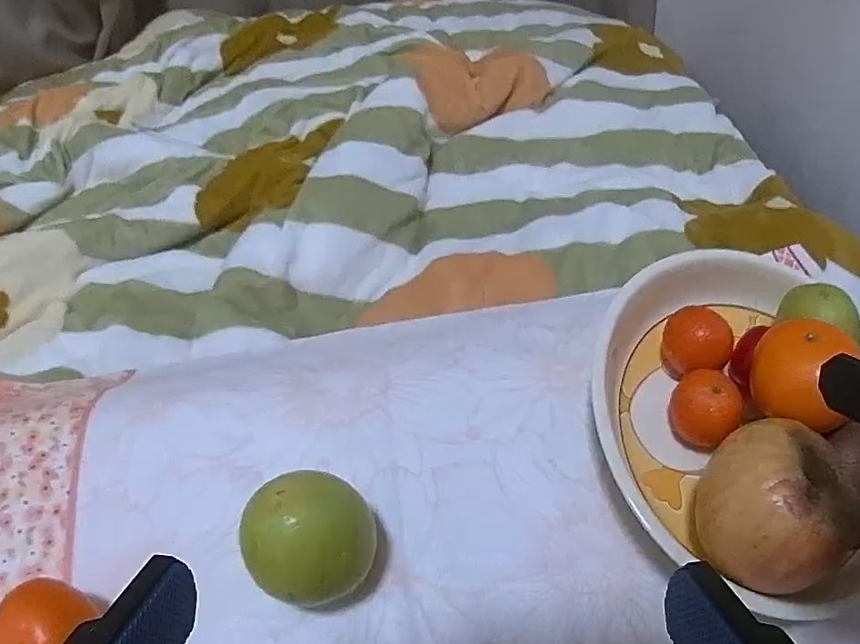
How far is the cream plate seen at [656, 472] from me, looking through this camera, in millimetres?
roughly 242 millimetres

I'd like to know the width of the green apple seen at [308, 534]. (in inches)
roughly 2.0 inches

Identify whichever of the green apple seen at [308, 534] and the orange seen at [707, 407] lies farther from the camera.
the orange

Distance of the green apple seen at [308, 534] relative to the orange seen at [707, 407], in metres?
roughly 0.176 metres

